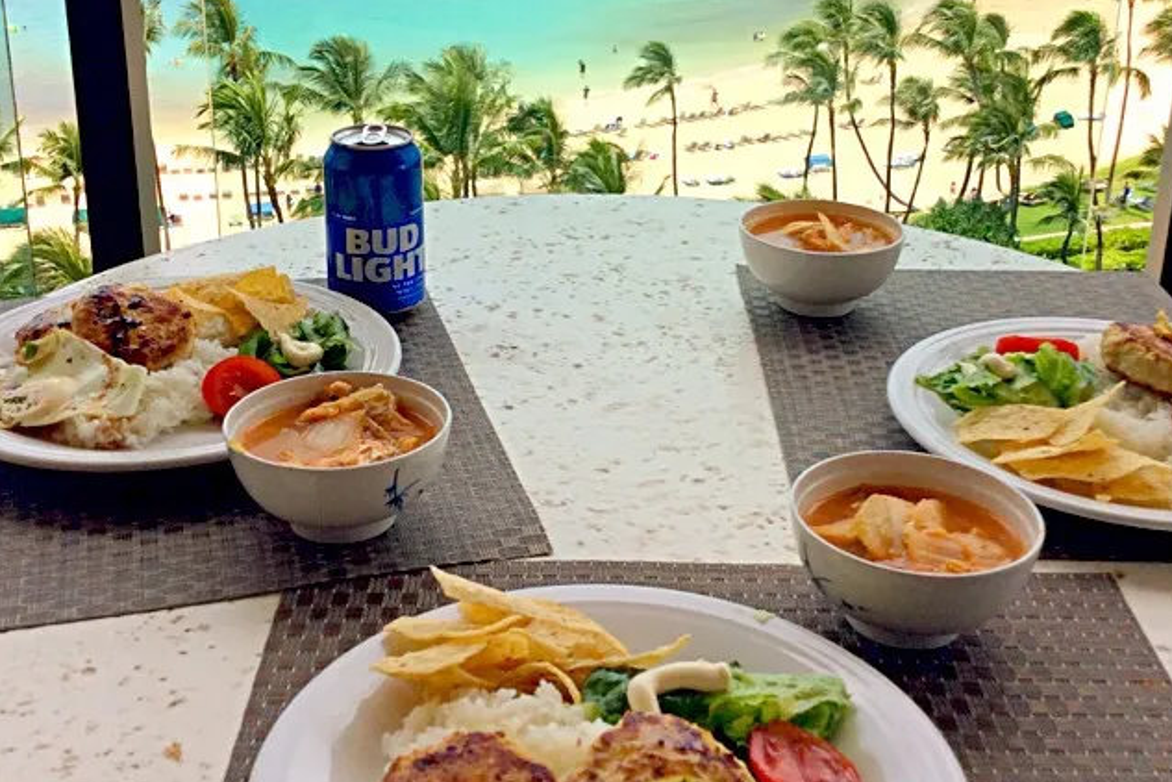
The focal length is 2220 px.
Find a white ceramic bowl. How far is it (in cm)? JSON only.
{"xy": [902, 590], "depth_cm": 98.4}
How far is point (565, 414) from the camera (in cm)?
128.5
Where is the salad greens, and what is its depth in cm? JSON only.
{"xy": [735, 703], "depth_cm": 91.8}
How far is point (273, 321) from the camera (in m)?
1.304
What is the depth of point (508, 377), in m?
1.341
